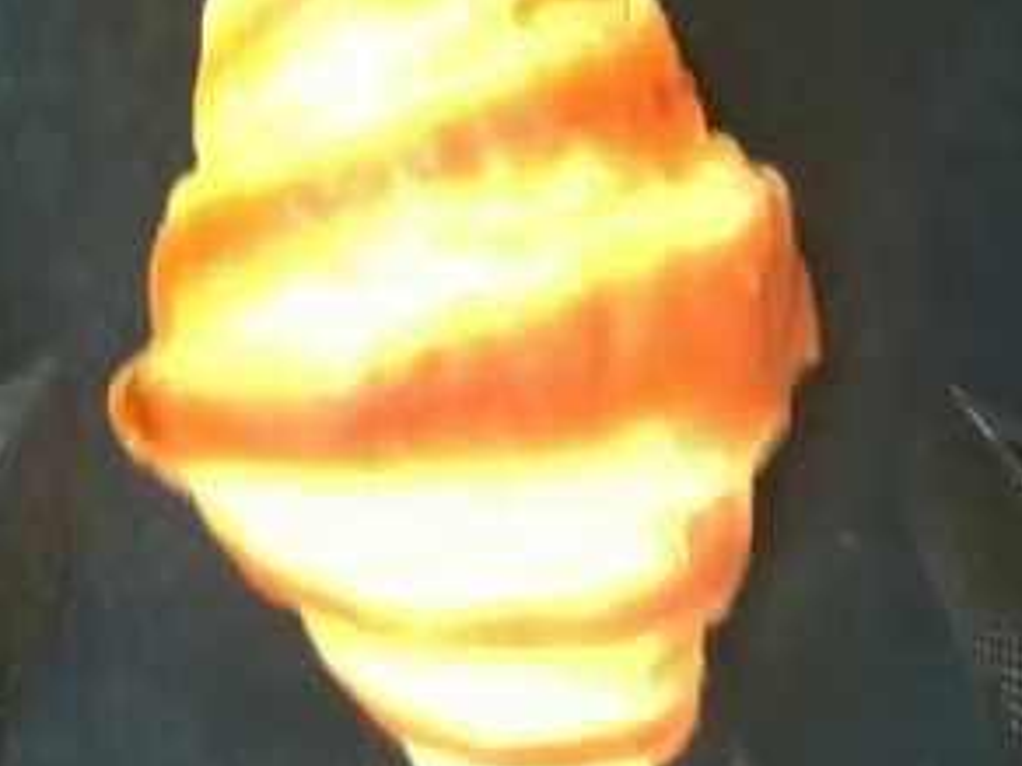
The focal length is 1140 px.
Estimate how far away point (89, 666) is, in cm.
18.4
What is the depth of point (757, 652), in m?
0.180
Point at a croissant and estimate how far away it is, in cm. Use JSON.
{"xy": [456, 389], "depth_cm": 11.9}
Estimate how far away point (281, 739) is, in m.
0.188
